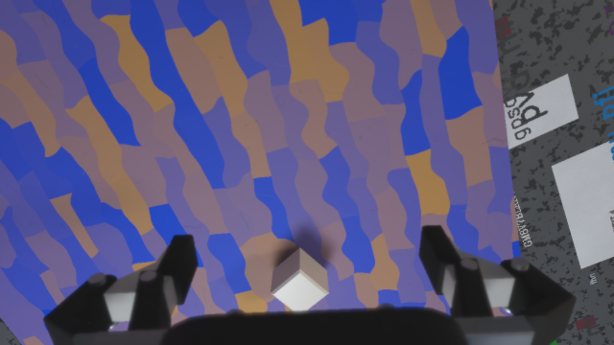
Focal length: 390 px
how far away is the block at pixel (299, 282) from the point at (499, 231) 0.134m.
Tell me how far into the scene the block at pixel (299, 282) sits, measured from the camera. 0.236m.
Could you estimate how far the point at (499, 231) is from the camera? 0.254m.
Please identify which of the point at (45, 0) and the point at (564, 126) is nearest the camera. The point at (45, 0).
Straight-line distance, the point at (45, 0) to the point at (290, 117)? 0.138m.
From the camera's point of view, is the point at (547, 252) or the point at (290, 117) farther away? The point at (547, 252).
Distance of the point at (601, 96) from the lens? 0.223m.
